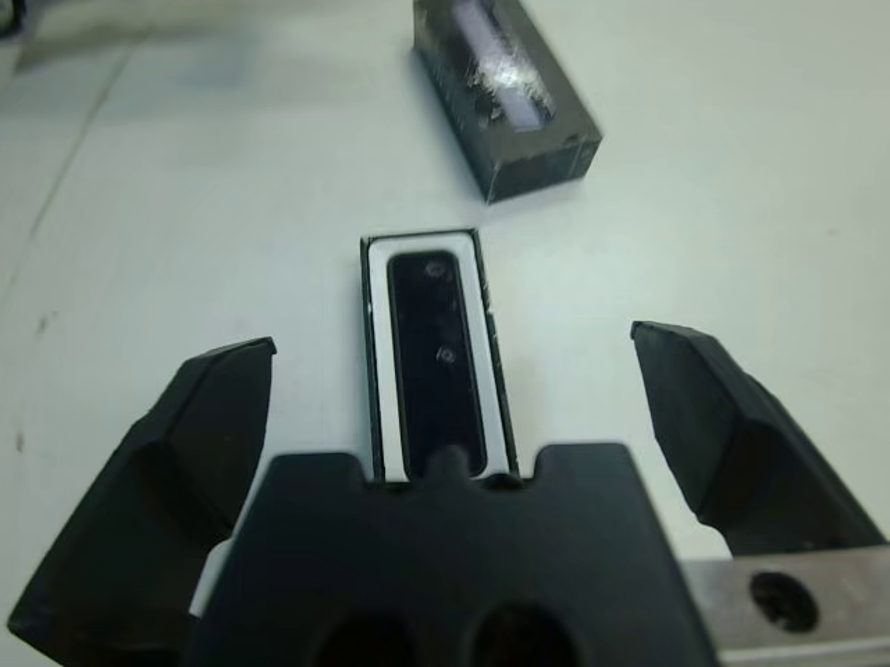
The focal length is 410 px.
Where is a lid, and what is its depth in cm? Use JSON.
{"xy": [508, 95], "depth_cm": 19.2}
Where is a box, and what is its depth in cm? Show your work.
Location: (373, 361)
Endpoints: (368, 360), (498, 350)
Apparent span = √((498 - 368)² + (360 - 350)²) = 130 px
Real span ≈ 4.9 cm
Distance from the camera = focal length × real span / apparent span = 410 × 4.9 / 130 = 15.5 cm
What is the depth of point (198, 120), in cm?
20.9
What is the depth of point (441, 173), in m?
0.21
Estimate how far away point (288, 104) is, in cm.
21.6
